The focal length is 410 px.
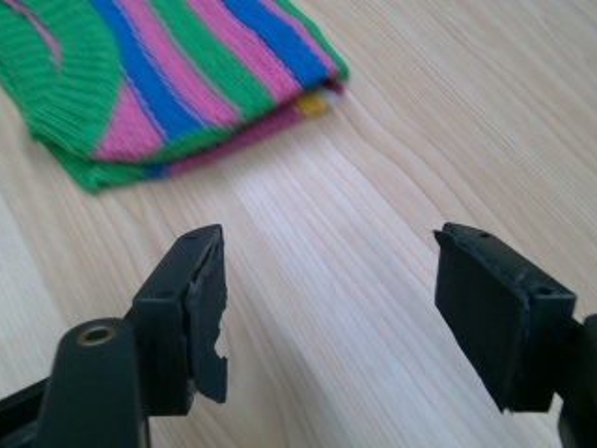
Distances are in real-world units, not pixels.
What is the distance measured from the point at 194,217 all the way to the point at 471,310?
0.111m

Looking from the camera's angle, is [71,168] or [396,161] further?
[396,161]

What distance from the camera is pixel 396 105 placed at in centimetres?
21.1

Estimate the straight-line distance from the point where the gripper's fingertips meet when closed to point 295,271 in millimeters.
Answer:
51

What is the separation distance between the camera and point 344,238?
171mm

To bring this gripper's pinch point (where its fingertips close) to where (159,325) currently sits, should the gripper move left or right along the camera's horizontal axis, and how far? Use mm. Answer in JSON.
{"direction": "left", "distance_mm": 32}

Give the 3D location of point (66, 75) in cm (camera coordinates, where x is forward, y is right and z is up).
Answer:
(17.2, -10.0, 6.4)

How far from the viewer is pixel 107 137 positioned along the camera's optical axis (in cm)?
16.0

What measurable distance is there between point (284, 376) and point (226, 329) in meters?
0.026

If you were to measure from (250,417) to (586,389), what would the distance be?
103 millimetres

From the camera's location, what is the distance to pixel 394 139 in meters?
0.199

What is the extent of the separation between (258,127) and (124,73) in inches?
2.46

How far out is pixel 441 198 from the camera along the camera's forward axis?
189mm

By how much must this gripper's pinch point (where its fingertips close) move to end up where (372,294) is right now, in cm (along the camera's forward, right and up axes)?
(5.0, 2.1, -2.2)

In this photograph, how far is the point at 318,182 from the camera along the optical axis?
180 millimetres

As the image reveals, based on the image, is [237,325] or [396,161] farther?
[396,161]

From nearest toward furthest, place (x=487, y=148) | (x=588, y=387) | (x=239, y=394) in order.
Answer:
(x=588, y=387)
(x=239, y=394)
(x=487, y=148)

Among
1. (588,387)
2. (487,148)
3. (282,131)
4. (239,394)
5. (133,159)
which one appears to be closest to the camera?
(588,387)

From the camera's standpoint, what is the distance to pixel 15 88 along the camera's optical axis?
169mm

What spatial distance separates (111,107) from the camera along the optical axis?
167 mm

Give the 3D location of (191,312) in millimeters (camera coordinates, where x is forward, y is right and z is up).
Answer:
(70, -19, -15)

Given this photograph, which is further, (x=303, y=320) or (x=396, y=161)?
(x=396, y=161)

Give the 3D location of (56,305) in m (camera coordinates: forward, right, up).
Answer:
(0.137, -0.082, -0.028)

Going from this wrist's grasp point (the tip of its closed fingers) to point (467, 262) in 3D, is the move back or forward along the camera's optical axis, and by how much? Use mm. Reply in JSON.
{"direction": "back", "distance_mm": 26}

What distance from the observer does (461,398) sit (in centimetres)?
15.2

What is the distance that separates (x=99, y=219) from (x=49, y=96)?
0.061 metres
